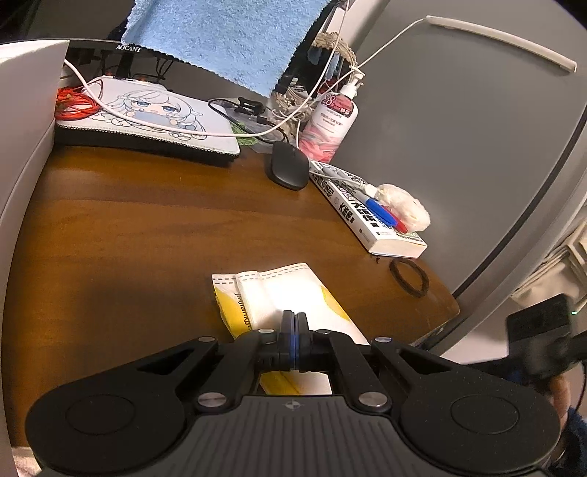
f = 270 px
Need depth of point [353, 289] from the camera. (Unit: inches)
9.7 inches
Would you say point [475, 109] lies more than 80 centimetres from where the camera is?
No
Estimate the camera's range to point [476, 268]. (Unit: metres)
0.338 metres
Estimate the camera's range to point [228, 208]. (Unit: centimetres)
24.8 centimetres
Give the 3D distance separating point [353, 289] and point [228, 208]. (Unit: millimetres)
138 millimetres
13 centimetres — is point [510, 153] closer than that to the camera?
No
